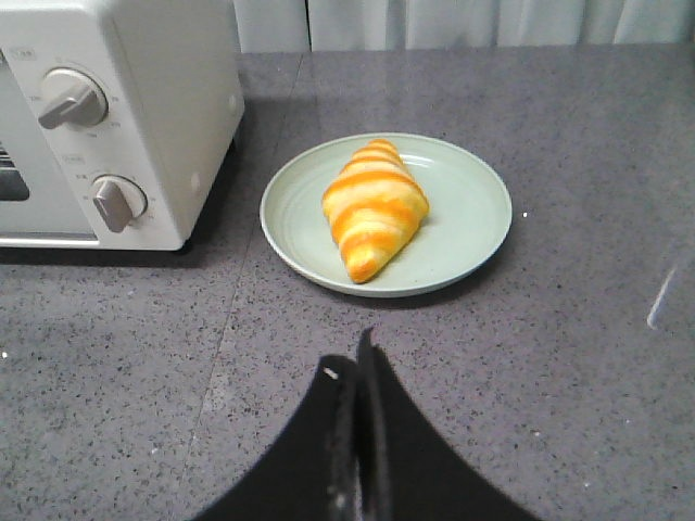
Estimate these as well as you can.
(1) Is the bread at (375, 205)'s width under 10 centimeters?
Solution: Yep.
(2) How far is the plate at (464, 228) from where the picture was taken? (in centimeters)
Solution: I'd estimate 42.5 centimeters.
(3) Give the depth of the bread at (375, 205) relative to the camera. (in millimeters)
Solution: Depth: 393 millimeters.
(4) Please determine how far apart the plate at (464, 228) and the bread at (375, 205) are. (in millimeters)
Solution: roughly 81 millimeters
